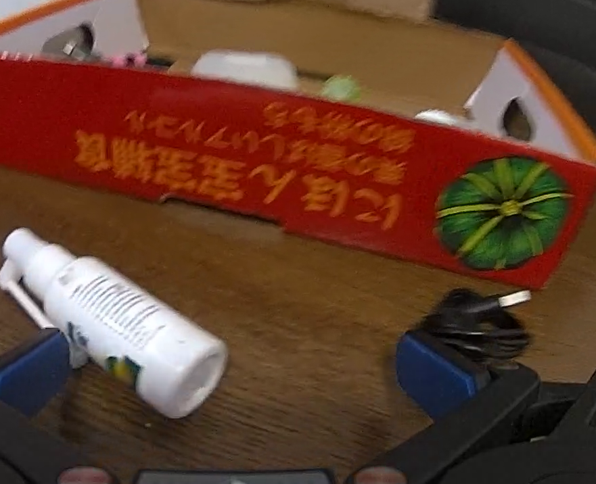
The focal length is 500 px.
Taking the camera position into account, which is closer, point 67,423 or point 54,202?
point 67,423

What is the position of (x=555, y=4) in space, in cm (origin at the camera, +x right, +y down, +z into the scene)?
(24.9, -21.6, 39.1)

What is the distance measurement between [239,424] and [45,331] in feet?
0.233

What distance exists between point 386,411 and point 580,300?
13.5 centimetres

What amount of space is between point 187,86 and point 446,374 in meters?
0.152

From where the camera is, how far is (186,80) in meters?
0.197

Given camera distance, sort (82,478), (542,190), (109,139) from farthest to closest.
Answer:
(109,139) → (542,190) → (82,478)

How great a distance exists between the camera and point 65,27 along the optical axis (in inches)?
12.19

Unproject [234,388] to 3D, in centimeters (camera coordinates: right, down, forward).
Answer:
(-2.1, 5.0, 16.6)

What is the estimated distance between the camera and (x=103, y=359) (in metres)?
0.146

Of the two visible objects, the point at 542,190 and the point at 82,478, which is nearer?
the point at 82,478

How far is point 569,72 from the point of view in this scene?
41.6cm

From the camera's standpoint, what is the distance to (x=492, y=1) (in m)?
0.413

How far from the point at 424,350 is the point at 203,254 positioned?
122mm

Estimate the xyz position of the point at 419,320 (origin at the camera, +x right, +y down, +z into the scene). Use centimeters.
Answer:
(5.1, 3.3, 20.5)

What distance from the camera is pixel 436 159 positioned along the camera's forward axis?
0.652ft

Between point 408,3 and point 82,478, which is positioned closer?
point 82,478

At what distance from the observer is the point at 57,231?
21.4 centimetres

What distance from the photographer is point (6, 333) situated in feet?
0.536

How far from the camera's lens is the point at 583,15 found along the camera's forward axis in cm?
38.4

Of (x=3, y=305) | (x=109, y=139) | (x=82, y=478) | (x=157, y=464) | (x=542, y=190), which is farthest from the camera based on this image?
(x=109, y=139)

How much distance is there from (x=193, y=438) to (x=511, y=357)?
117 millimetres
